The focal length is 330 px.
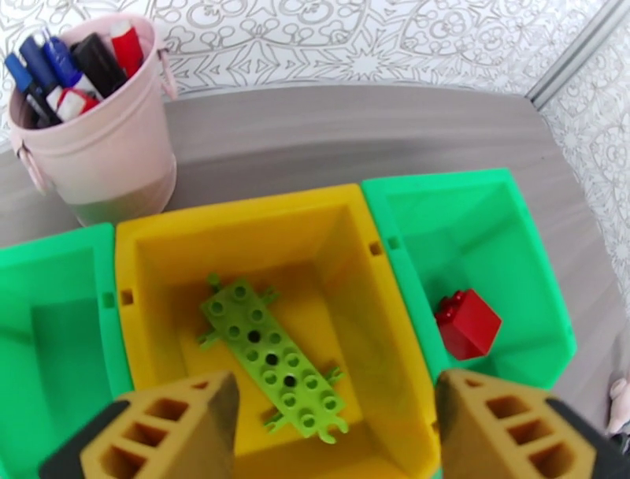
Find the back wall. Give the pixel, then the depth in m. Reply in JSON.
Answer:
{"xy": [354, 39], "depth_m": 0.283}

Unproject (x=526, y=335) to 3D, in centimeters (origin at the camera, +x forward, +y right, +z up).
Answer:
(19.4, 14.1, -7.6)

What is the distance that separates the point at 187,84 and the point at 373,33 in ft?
0.615

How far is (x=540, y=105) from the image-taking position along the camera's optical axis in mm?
452

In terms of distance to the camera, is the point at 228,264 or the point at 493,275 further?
the point at 493,275

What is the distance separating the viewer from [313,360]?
19.4 cm

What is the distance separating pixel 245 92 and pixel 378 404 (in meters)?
0.266

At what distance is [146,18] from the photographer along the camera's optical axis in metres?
0.127

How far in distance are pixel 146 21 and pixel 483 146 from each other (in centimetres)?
33.8

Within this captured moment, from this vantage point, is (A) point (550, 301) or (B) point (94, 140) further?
(A) point (550, 301)

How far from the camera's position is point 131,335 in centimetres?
10.4

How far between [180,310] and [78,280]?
68 millimetres

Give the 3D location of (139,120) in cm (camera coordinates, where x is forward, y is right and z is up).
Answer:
(13.3, -9.2, 5.3)

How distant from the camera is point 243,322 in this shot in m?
0.173

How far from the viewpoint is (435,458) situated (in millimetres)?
117

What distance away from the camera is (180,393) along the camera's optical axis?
0.070 meters

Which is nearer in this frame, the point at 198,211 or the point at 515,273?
the point at 198,211

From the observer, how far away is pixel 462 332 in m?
0.192
